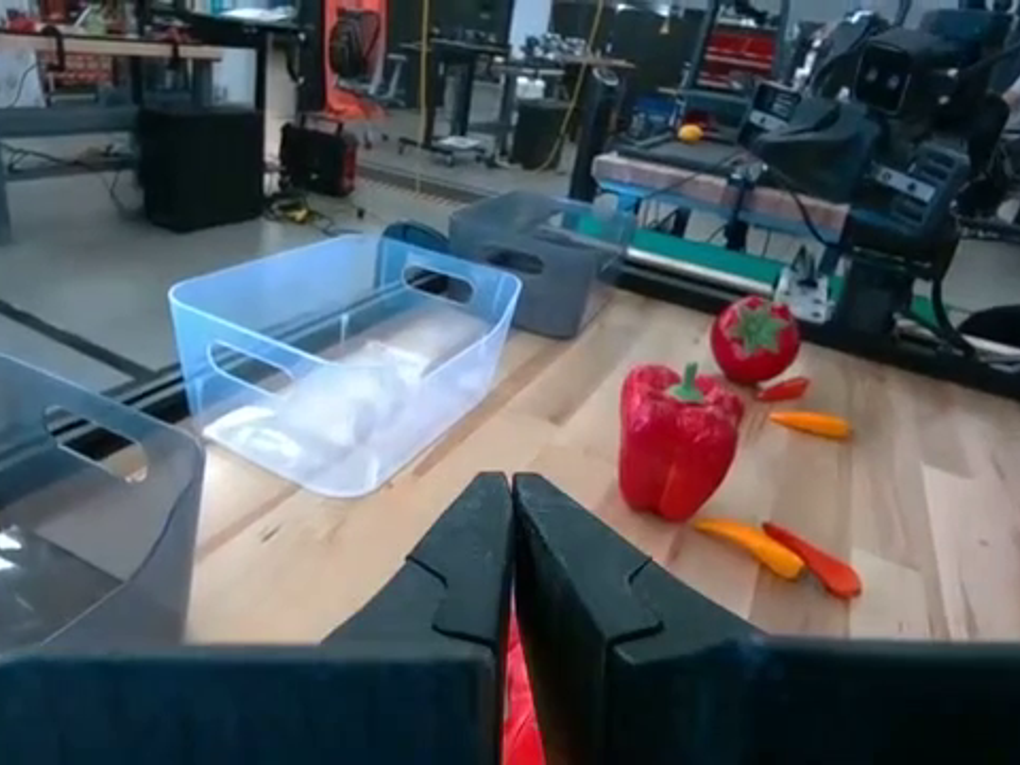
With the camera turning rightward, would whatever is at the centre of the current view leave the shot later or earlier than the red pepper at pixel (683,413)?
earlier
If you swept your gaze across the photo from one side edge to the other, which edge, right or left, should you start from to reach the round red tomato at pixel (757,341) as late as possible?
left
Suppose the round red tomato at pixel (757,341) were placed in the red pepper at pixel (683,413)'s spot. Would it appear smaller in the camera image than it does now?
no
